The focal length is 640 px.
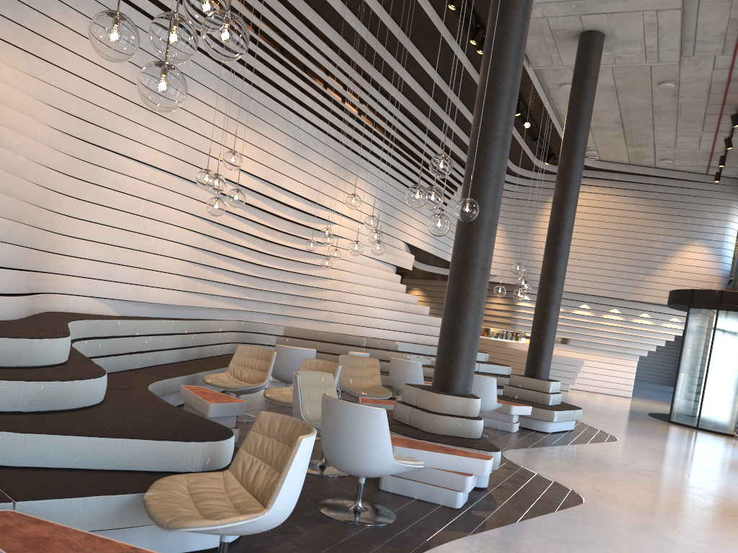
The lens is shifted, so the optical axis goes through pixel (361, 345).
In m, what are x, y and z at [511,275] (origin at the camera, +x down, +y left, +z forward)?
(-1.93, -4.14, 17.59)

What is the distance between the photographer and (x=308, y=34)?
9.01 meters

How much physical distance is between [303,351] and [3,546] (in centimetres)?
603

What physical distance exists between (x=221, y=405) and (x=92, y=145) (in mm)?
2797

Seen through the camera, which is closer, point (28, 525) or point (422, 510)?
point (28, 525)

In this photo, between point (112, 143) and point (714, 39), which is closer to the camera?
point (112, 143)

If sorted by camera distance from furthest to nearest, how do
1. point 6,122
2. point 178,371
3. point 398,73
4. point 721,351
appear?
1. point 721,351
2. point 398,73
3. point 178,371
4. point 6,122

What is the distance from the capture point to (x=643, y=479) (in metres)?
6.78

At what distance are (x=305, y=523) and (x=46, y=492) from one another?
1.63 meters

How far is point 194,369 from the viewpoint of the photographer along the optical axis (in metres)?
7.41

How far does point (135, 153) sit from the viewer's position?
6454mm

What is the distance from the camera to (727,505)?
6.12 m

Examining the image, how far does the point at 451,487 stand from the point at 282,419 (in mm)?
1993

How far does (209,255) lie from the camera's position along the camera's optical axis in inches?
317

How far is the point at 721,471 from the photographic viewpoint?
8.03 meters

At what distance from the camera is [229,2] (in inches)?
88.3

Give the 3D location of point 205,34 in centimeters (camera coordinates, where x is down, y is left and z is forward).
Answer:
(-107, 54, 219)

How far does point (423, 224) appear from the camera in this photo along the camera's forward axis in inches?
543

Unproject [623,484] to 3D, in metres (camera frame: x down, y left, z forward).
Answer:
(1.39, -2.60, 6.33)

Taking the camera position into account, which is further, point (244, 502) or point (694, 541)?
point (694, 541)

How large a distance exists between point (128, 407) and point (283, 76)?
6.31 m

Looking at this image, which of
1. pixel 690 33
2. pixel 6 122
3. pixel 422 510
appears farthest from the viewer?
pixel 690 33

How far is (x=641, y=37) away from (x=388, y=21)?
380cm
